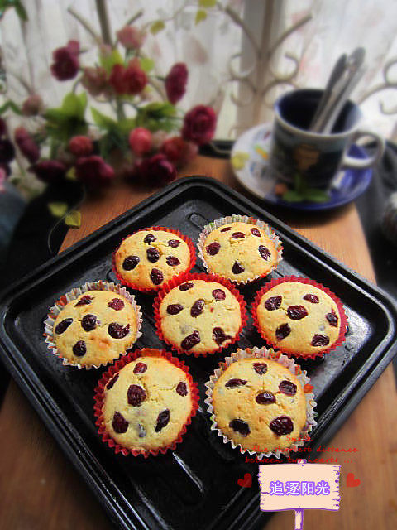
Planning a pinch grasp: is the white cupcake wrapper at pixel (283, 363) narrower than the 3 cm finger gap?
no
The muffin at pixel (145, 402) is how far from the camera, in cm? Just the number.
38.8
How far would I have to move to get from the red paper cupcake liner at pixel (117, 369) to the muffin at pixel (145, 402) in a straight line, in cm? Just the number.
3.4
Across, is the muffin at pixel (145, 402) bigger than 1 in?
yes
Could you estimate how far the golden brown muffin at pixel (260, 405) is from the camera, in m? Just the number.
0.386
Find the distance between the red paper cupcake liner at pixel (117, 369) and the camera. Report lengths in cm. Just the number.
40.9
